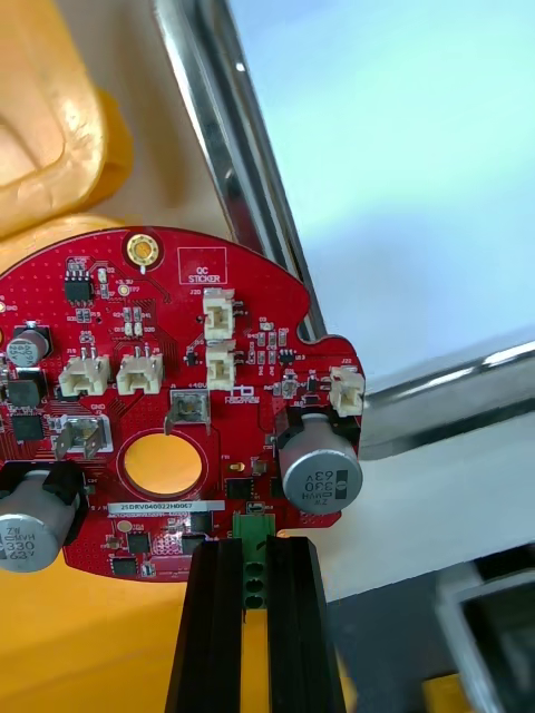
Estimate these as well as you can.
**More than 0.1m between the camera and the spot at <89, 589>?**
Yep.

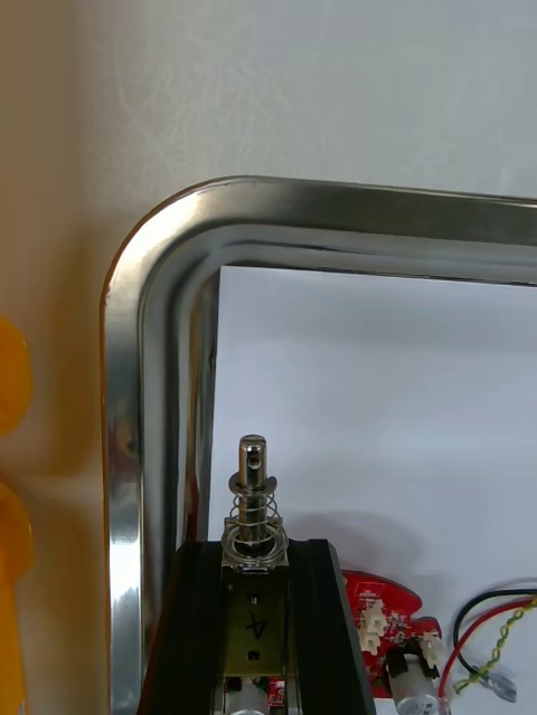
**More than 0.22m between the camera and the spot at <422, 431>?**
Nope.

